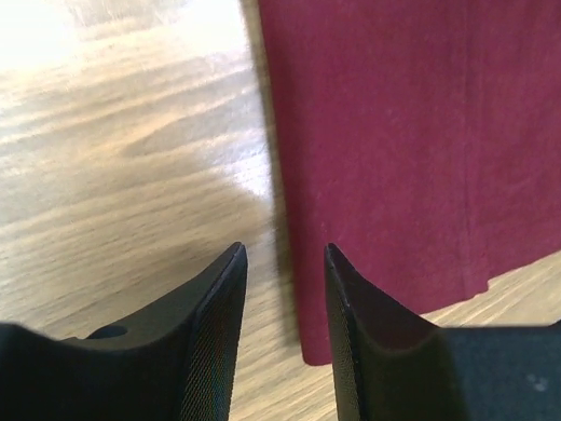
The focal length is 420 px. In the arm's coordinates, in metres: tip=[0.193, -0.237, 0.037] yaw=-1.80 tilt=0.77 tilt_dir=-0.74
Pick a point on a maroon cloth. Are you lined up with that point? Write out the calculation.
Maroon cloth: pixel (454, 72)
Going straight down, the gripper lands at: (259, 234)
Gap right in the image: about 0.093 m
Gap up in the image: about 0.065 m
Image right, in the arm's axes = (cos(yaw), sin(yaw)) = (cos(-1.80), sin(-1.80)) = (-0.227, -0.974)
Image up, in the arm's axes = (-sin(yaw), cos(yaw)) = (0.974, -0.227)
Move = gap right * image right + gap up * image up = 0.093 * (-0.227, -0.974) + 0.065 * (0.974, -0.227) = (0.042, -0.105) m
Target = tip + move = (0.193, -0.237) + (0.042, -0.105) = (0.235, -0.342) m
Distance to move = sqrt(0.042^2 + (-0.105)^2) = 0.113 m
Lined up (within 0.02 m)? 0.113 >= 0.02, so no
